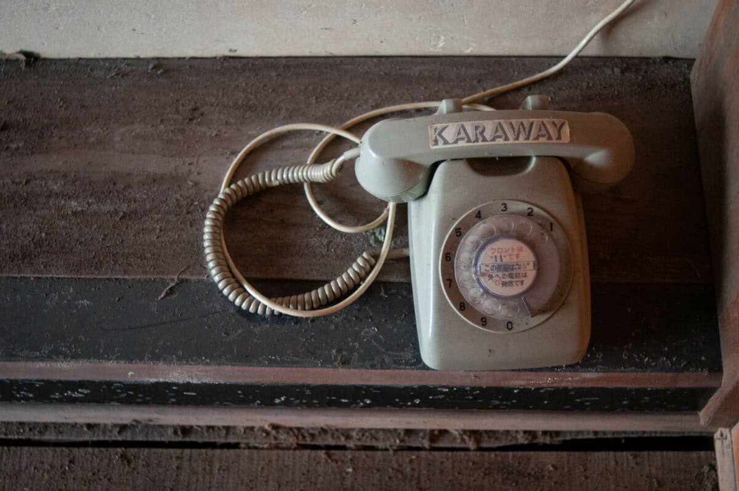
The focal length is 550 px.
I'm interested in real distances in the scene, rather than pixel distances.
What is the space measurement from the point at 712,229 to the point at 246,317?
66 cm

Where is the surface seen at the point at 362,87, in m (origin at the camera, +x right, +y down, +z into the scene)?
(-0.01, -0.25, 0.85)

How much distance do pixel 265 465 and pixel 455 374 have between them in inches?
14.2

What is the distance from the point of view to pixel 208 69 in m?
0.87

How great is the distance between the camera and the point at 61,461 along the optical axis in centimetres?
88

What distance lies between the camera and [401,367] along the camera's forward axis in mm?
735

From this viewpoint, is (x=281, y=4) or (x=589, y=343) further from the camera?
(x=281, y=4)

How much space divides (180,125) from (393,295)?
419mm

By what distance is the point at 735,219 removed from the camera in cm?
69

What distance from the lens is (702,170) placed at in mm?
785

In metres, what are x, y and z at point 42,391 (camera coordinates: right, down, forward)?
(-0.48, 0.21, 0.80)

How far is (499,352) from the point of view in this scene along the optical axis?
62cm

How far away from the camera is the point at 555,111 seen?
64 cm

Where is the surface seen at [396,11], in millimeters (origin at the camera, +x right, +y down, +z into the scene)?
(44, -374, 875)

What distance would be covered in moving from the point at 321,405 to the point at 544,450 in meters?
0.37

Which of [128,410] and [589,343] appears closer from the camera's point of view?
[589,343]

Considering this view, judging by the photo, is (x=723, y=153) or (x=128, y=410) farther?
(x=128, y=410)

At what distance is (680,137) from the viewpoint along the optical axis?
0.81 meters

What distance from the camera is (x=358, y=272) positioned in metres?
0.74

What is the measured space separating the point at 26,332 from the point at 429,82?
0.69m

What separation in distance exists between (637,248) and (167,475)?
79 cm
